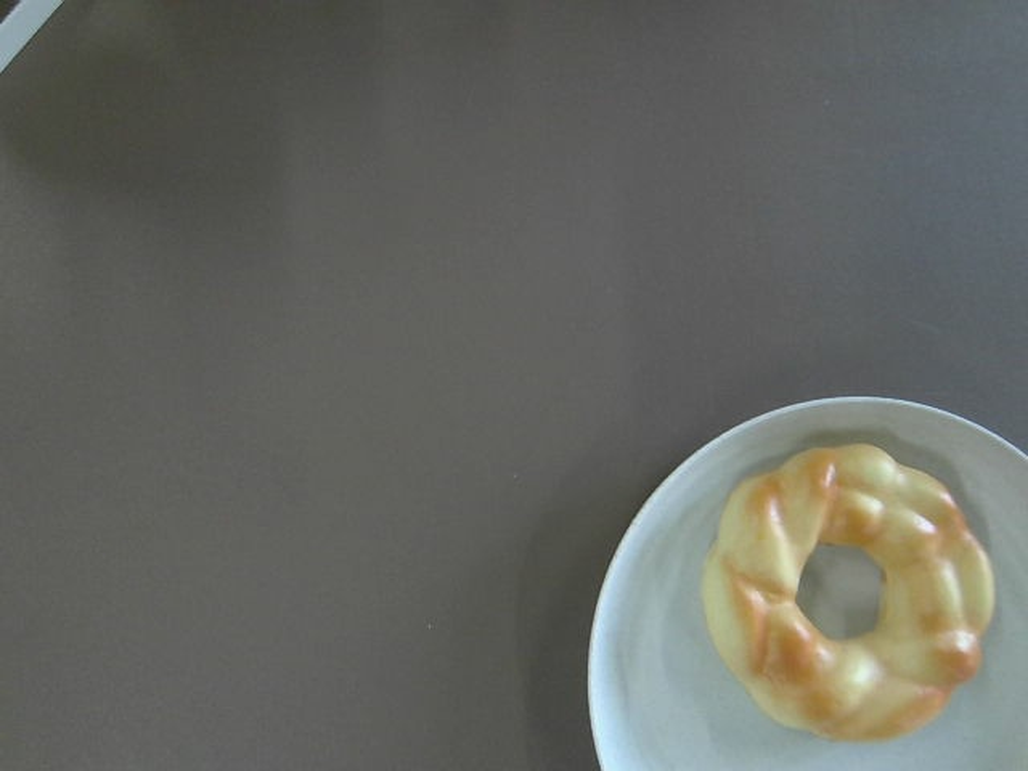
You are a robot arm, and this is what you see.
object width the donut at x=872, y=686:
101 millimeters
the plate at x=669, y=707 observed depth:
279 millimeters
